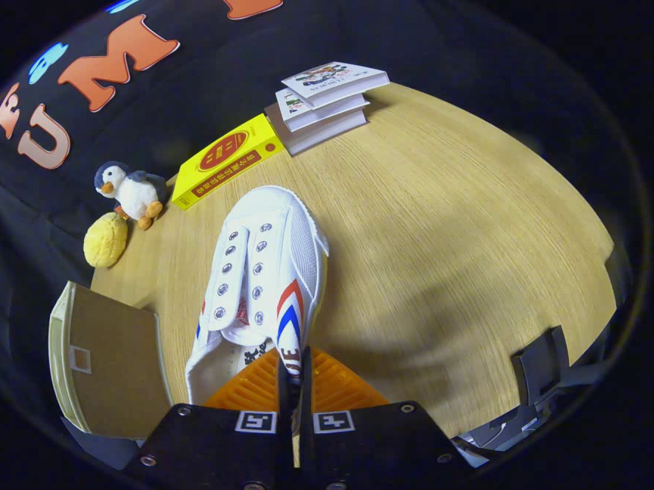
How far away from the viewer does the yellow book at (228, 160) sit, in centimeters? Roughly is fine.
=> I'd say 41 cm.
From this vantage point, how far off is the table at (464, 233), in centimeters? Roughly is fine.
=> It's about 22 cm away.
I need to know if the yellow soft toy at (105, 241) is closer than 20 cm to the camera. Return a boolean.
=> false
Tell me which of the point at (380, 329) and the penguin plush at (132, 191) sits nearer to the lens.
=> It's the point at (380, 329).
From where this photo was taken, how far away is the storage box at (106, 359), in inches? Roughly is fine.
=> That's 7 in.
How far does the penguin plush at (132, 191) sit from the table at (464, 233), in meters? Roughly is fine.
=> Estimated: 0.67 m.
